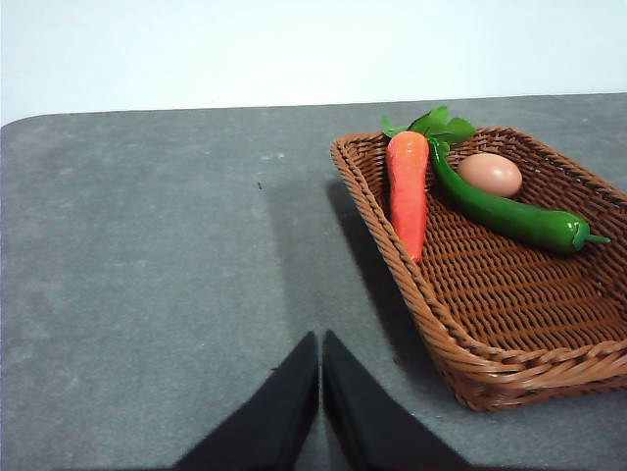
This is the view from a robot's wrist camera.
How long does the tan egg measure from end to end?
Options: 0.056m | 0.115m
0.056m
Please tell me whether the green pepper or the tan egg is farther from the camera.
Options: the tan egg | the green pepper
the tan egg
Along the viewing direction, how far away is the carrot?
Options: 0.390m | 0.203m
0.390m
